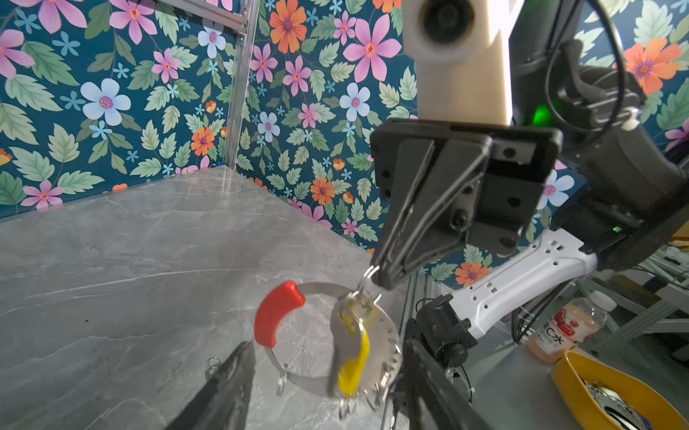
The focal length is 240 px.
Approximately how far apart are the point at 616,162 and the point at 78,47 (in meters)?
0.77

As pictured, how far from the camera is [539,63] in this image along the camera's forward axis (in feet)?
0.55

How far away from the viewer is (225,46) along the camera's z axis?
677mm

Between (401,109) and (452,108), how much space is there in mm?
529

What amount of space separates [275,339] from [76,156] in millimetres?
626

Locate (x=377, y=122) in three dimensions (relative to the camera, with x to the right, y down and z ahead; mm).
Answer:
(126, -241, 652)

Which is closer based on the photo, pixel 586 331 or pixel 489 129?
pixel 489 129

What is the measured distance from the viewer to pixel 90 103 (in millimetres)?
481

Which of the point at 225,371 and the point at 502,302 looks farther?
the point at 502,302

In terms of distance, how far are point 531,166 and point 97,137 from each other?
28.71 inches

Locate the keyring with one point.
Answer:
[388, 337]

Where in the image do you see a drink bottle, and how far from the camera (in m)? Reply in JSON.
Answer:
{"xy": [566, 327], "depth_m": 0.556}

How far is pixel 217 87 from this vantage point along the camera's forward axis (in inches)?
28.28

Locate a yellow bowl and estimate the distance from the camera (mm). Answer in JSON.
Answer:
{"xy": [571, 375], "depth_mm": 506}

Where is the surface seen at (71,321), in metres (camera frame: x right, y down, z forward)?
(-0.364, 0.137, 0.337)

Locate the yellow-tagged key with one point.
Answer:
(354, 357)

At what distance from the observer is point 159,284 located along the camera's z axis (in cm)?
42.4

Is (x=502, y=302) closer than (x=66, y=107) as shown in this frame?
Yes

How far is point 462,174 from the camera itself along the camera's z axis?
0.387 feet

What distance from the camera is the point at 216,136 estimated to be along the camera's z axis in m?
0.79

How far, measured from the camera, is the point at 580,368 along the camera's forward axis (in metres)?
0.56
